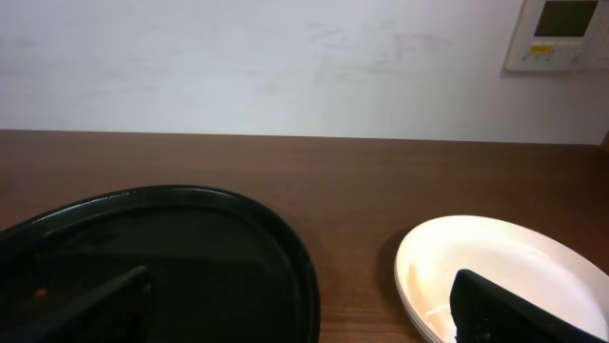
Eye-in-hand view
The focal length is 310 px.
<question>From the small control panel seen at (563,34), how far is point (334,229)?</question>
<answer>529 mm</answer>
<question>For this image, determine the depth of the small control panel seen at (563,34).</question>
<answer>523 mm</answer>
<question>How far off is point (255,321) from whoever took this picture?</question>
<answer>267 mm</answer>
<question>For this image, determine the depth of point (334,229).</question>
<answer>380 mm</answer>
<question>Is point (388,133) nearer to the point the photo was taken from than point (512,190)?</question>
<answer>no</answer>
<question>Give me the range from the camera to point (95,214).</question>
<answer>390 mm</answer>
<question>How much distance separates the camera from point (366,74)?</question>
<answer>569 mm</answer>
<question>What depth does the camera see point (72,81) at?</question>
<answer>588 mm</answer>
